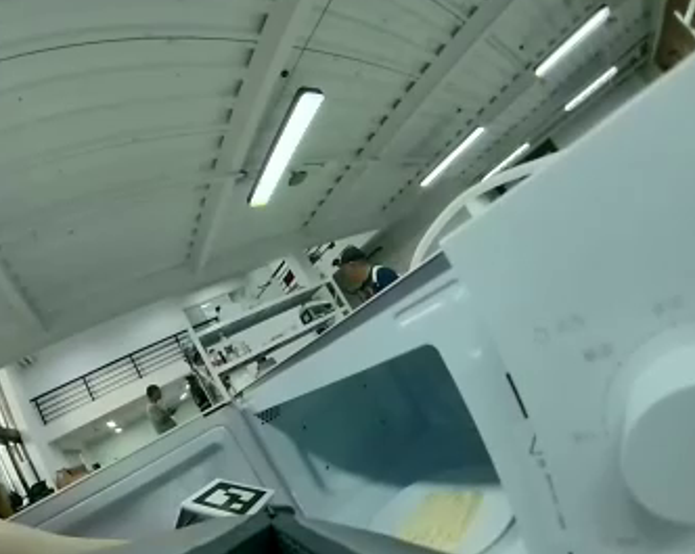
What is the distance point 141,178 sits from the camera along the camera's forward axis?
208.8cm

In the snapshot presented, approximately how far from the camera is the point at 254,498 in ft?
0.665

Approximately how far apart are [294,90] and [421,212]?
9.063 ft

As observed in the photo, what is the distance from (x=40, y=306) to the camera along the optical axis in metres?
2.180

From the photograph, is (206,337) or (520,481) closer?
(520,481)

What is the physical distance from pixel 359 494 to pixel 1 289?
273.7 cm

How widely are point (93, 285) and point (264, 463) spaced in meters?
3.355

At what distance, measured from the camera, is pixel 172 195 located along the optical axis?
248.5 centimetres

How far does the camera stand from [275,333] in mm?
3366

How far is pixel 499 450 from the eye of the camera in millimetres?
132

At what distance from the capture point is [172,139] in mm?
2016

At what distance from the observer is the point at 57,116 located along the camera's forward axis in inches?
49.56

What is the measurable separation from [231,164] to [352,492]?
2.546 m

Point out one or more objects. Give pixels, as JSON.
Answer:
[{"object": "plate", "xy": [444, 515]}]

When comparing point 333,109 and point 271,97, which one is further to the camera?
point 333,109

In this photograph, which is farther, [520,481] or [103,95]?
[103,95]

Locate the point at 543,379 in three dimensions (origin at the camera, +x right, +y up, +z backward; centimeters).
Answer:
(5.9, -2.7, -8.7)

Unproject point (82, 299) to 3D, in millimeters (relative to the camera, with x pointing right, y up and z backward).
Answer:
(-2727, -91, -2596)
